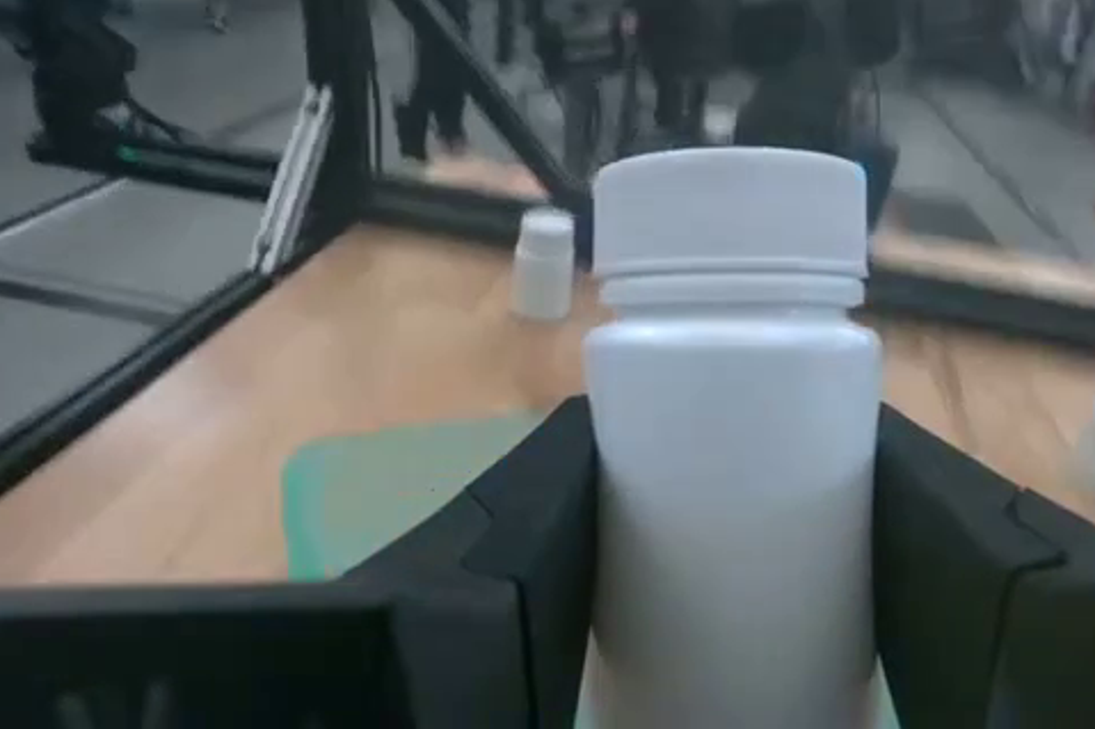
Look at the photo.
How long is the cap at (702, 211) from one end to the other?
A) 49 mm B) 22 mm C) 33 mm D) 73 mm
C) 33 mm
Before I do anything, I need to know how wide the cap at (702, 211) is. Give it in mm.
14 mm
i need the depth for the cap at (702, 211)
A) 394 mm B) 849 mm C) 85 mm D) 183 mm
C) 85 mm
